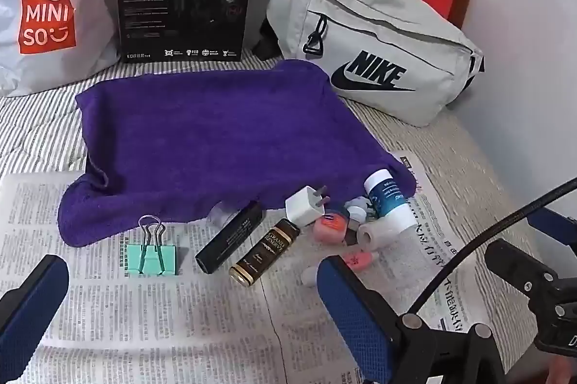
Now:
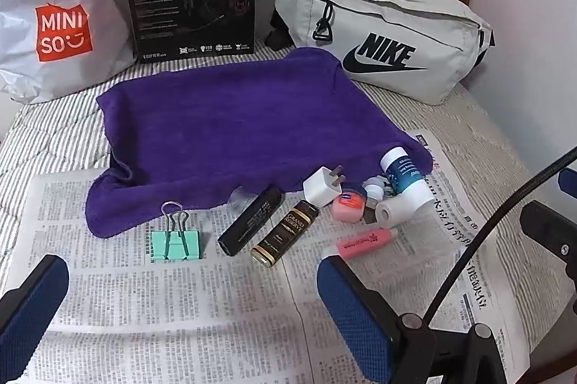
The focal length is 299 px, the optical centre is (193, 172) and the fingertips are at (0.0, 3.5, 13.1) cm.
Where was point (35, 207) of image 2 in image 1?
[5, 209]
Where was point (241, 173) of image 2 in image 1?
[223, 187]
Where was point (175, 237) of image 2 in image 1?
[151, 251]
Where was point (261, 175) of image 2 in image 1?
[243, 190]
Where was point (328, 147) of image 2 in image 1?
[313, 165]
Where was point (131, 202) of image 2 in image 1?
[106, 210]
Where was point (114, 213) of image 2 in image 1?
[88, 221]
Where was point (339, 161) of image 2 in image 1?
[324, 181]
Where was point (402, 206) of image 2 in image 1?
[385, 229]
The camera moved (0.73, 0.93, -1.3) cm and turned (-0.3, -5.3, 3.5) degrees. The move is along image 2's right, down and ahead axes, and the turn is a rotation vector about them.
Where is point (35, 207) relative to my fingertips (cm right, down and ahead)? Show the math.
In image 1: (5, 209)
Lens distortion: too large to triangulate
Depth by eye: about 30.7 cm
Right of the camera: about -18.2 cm
Down from the camera: about 4.0 cm
Offset = (right, down, depth) - fingertips = (-18.2, 4.0, 30.7) - (0.0, 3.5, 13.1) = (-18.2, 0.5, 17.6) cm
Between the fingers? no
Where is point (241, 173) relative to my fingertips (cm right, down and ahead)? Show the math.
In image 1: (223, 187)
Lens distortion: small
Without the rotation = (223, 187) rotated by (0.3, 5.3, -3.5) degrees = (252, 183)
Parallax in x = 252 - 241 = 11 px
Pixels from centre = 252 - 193 = 59 px
Depth = (focal length * move right - pixels from centre * move ahead) / parallax = (299 * 0.73 - 59 * (-1.3)) / 11 = (218.27 - (-76.7)) / 11 = 294.97 / 11 = 26.8 cm
Right of the camera = (x - centre x) * depth / focal length = (241 - 193) * 26.8 / 299 = 4.3 cm
Down from the camera = (y - centre y) * depth / focal length = (173 - 172) * 26.8 / 299 = 0.1 cm
Offset = (right, down, depth) - fingertips = (4.3, 0.1, 26.8) - (0.0, 3.5, 13.1) = (4.3, -3.4, 13.7) cm
Between the fingers? no
